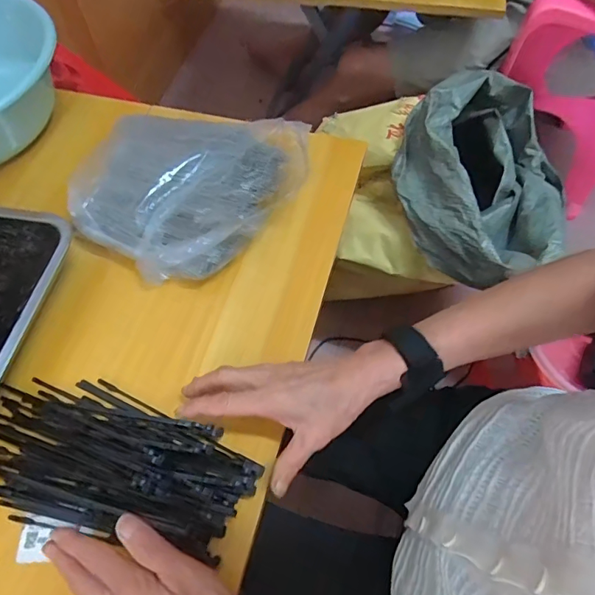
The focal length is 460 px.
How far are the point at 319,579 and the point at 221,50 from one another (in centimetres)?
129.8

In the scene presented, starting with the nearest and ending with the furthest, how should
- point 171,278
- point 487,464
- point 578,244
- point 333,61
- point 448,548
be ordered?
point 448,548 → point 487,464 → point 171,278 → point 333,61 → point 578,244

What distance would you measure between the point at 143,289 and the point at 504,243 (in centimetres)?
56.1

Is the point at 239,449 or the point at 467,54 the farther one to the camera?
the point at 467,54

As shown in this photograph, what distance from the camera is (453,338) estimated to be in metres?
0.36

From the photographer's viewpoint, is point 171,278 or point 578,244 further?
point 578,244

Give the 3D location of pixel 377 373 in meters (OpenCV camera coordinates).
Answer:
(0.062, 0.059, 0.361)

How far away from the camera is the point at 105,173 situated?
1.662ft

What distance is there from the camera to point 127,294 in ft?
1.57

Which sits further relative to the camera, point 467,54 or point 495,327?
point 467,54

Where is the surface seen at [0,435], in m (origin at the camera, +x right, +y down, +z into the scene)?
(-0.260, 0.121, 0.406)

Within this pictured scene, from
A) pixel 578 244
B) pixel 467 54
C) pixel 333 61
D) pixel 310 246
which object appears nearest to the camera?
pixel 310 246

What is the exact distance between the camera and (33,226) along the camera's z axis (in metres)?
0.47

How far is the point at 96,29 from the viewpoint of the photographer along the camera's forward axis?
48.29 inches

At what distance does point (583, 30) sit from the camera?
713 millimetres

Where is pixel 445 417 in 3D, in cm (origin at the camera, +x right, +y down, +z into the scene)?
(19.4, 15.8, 60.8)

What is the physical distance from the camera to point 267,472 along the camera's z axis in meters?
0.39

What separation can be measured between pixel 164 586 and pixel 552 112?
3.375ft

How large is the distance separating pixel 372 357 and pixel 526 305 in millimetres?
124

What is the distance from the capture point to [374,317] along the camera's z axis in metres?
0.98

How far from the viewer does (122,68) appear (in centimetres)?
132.0

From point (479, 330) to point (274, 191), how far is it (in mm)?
261

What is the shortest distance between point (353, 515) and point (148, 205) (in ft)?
1.34
